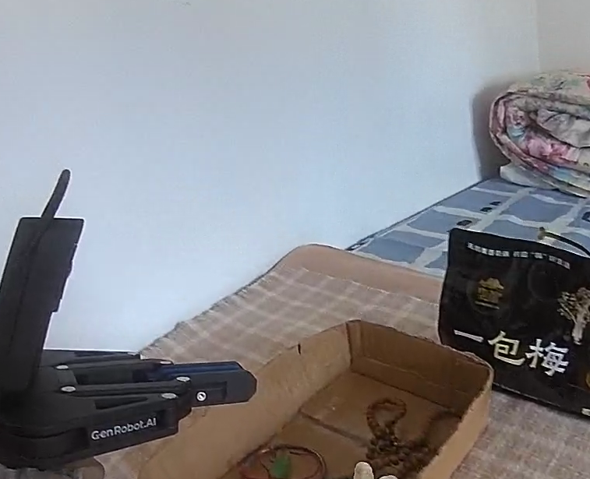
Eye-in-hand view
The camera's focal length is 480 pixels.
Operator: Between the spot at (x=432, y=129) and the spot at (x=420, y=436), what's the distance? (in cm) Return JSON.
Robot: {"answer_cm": 79.9}
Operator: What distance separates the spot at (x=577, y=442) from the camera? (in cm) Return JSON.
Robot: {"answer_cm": 33.0}
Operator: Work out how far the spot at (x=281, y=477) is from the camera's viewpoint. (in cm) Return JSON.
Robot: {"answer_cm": 35.5}
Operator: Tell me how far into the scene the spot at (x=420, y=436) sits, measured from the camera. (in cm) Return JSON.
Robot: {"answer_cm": 36.5}
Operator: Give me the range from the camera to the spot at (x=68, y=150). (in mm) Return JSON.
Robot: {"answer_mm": 506}
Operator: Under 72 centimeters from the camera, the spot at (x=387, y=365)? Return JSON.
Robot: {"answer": true}
